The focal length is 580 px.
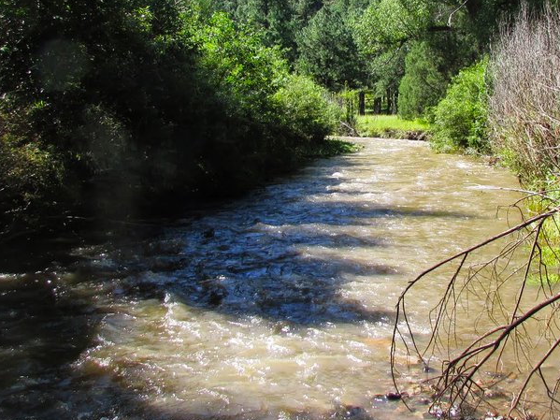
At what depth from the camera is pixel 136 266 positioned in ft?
32.1

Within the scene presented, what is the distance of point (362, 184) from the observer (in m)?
17.4

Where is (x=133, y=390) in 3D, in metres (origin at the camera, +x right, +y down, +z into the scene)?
(-1.23, 1.52, 5.56)

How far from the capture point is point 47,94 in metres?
11.7

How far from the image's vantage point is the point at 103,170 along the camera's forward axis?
42.5 ft

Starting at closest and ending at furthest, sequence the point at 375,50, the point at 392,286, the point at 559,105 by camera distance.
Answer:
the point at 392,286 → the point at 559,105 → the point at 375,50

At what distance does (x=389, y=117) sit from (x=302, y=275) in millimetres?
39740

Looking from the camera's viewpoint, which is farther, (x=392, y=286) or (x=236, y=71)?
(x=236, y=71)

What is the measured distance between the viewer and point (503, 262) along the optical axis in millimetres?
8160

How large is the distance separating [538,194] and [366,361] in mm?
2740

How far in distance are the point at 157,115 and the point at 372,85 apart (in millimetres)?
47208

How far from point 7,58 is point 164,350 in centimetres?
728

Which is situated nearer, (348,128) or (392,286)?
(392,286)

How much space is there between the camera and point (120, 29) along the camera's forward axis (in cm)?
1300

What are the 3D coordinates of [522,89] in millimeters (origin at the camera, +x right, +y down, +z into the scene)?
(5456, -2696, 12198)

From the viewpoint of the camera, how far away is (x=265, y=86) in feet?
66.3

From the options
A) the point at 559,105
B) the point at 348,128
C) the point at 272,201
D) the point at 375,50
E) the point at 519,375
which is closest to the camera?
the point at 519,375

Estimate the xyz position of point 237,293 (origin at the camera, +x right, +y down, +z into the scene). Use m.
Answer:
(-0.52, 1.08, 8.23)

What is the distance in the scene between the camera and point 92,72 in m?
12.4

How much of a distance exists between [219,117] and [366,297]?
9194mm

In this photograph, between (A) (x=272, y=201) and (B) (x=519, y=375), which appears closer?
(B) (x=519, y=375)

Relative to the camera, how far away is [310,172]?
2107 cm

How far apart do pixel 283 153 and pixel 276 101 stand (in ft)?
6.38
